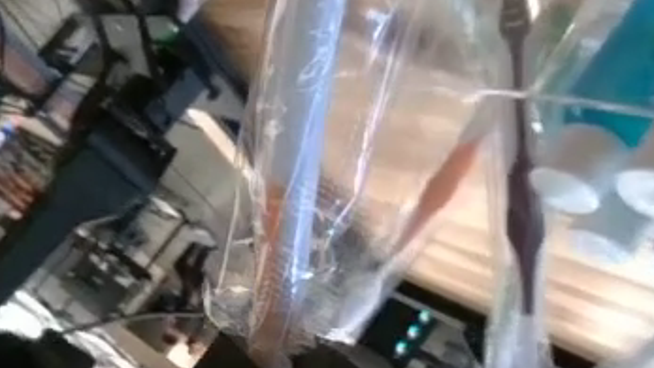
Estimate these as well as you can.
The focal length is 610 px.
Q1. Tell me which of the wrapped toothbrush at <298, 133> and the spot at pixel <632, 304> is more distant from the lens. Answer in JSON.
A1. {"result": "spot at pixel <632, 304>"}

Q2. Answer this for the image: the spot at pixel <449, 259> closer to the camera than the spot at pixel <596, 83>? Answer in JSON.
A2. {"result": false}

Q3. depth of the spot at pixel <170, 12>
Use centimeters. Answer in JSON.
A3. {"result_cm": 49.3}

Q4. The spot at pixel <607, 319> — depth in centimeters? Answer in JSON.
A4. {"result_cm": 50.9}

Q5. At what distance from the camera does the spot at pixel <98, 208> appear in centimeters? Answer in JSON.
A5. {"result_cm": 48.7}

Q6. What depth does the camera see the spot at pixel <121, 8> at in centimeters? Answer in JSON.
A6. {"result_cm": 51.0}

